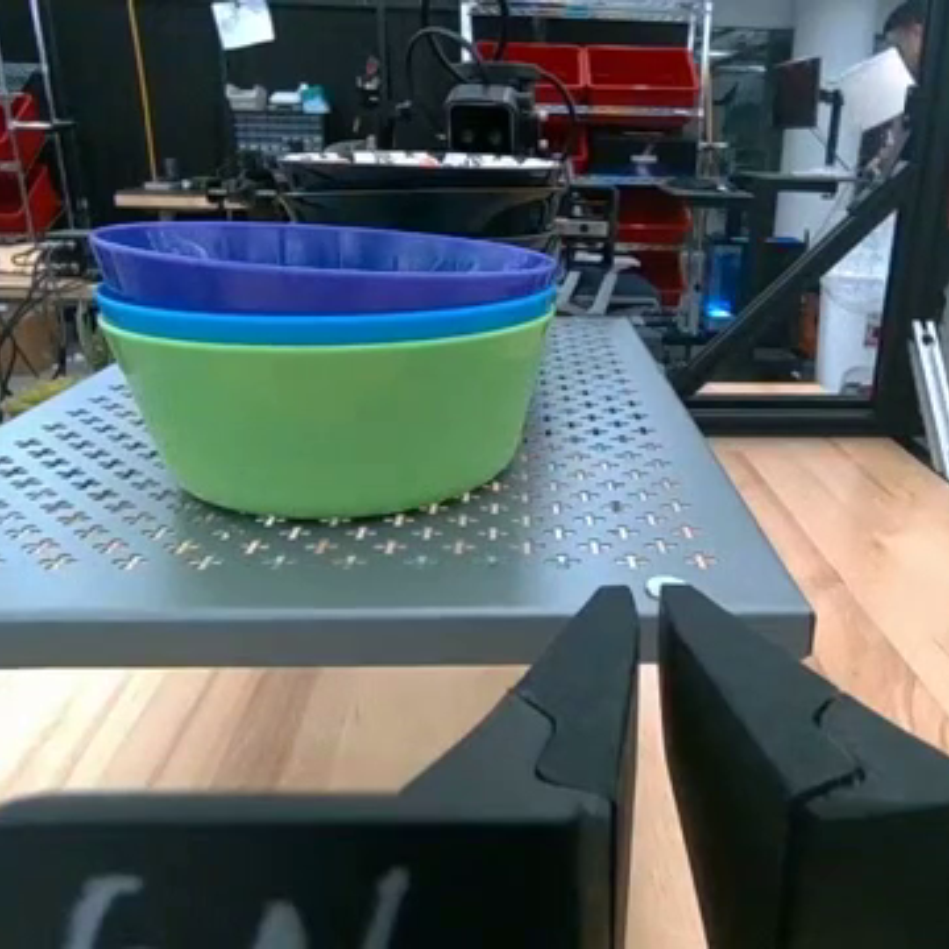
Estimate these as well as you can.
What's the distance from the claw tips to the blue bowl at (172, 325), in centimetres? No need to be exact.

13 centimeters.

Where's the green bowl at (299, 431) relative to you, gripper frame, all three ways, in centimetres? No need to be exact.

Left 7 centimeters, up 0 centimeters, forward 9 centimeters.

